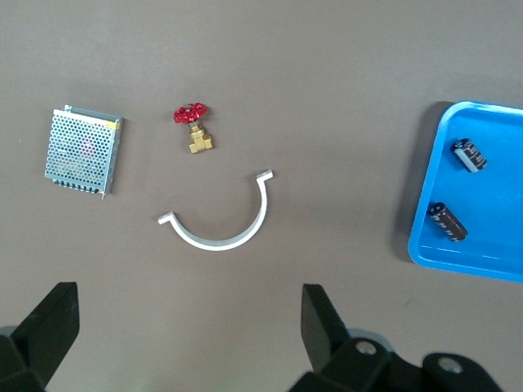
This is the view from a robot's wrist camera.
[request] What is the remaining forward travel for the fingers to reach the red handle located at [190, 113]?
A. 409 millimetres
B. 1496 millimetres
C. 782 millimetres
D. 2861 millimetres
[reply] A
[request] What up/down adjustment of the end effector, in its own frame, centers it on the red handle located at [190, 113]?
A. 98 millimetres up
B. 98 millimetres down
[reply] A
